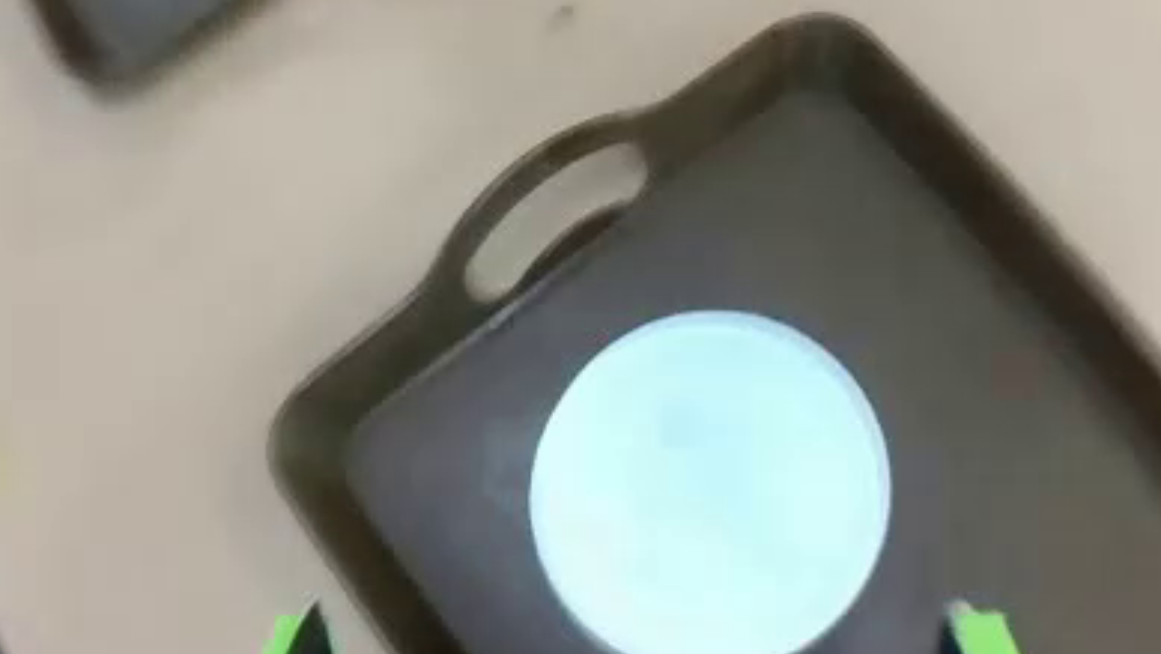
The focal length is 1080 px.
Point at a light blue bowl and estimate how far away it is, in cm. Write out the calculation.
Position in the image: (705, 494)
Edges: (529, 494), (890, 494)
Size in the image = 890 - 529 = 361 px
Actual size: about 11.6 cm
Distance = focal length * actual size / size in the image = 1080 * 11.6 / 361 = 34.7 cm
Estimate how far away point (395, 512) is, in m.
0.402
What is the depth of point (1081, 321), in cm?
39.2
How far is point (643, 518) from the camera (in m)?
0.342
